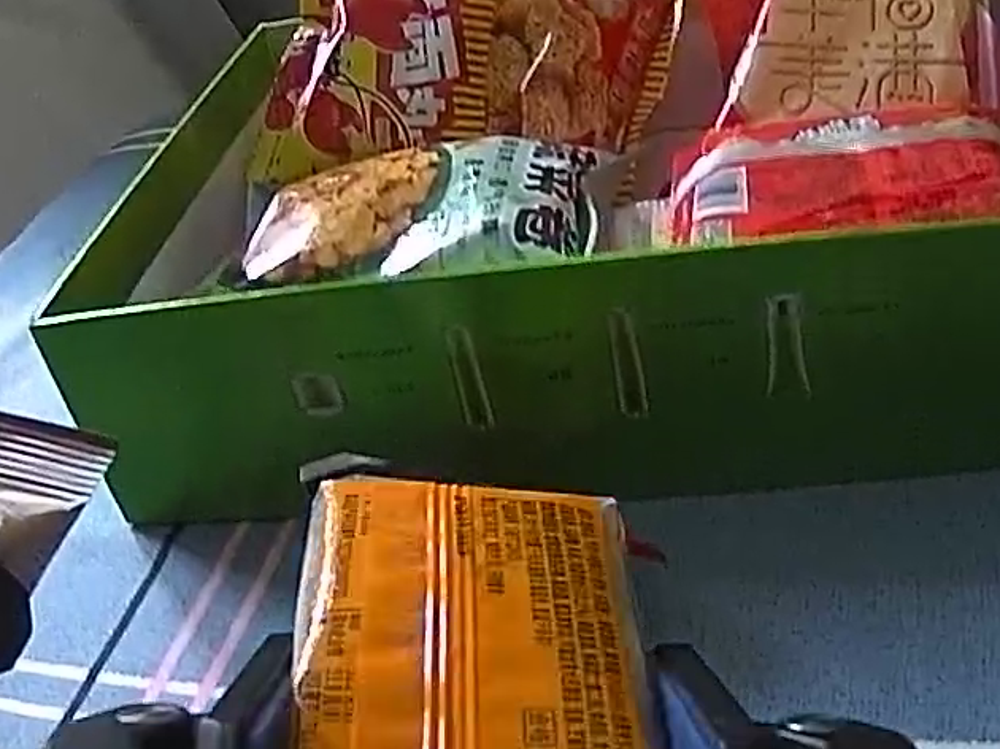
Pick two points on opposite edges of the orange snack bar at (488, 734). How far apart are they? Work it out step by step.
Physical size ≈ 3.7 cm
Edges: (294, 725), (654, 743)
Apparent size = √((654 - 294)² + (743 - 725)²) = 360 px
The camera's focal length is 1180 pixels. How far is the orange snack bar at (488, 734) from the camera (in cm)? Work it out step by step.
Distance = focal length × physical size / apparent size = 1180 × 3.7 / 360 = 12.1 cm
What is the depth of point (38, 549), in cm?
18.7
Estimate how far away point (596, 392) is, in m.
0.266
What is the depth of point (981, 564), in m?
0.243
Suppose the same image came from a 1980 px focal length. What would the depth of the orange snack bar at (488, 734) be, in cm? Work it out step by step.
Distance = focal length × physical size / apparent size = 1980 × 3.7 / 360 = 20.4 cm
